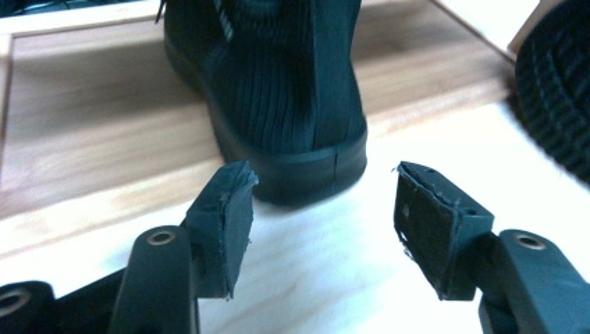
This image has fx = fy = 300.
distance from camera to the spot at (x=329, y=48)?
It's about 12.9 centimeters away.
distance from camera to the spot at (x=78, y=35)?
It's about 26.8 centimeters away.
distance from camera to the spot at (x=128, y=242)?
It's about 17.2 centimeters away.
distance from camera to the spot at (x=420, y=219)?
It's about 8.8 centimeters away.
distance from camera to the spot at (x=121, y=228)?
It's about 17.7 centimeters away.
